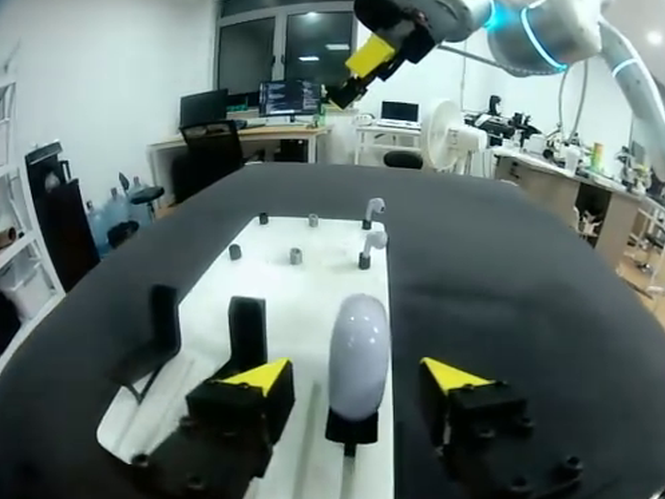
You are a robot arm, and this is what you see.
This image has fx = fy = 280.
Is the point at x=565, y=339 at a shallower depth than the point at x=295, y=48?
1. Yes 2. No
-> 1. Yes
what's the real distance the point at x=376, y=337 to the point at x=565, y=339
1. 7.1 inches 2. 10.8 inches
-> 1. 7.1 inches
How far back from the lens is the point at x=149, y=328?
1. 3.2 inches 2. 6.9 inches
-> 2. 6.9 inches
Let me know the depth of the point at x=260, y=337.
1. 5.6 inches 2. 22.9 inches 3. 46.5 inches 4. 11.3 inches
-> 1. 5.6 inches
So how far away from us is the point at x=539, y=217 in this picture?
1. 7.3 inches 2. 15.5 inches
-> 2. 15.5 inches
Less than 200 inches between the lens and the point at x=434, y=82?
1. No 2. Yes
-> 2. Yes
Please report the distance between the lens and the point at x=376, y=337.
1. 2.1 inches 2. 3.8 inches 3. 1.1 inches 4. 0.6 inches
-> 2. 3.8 inches
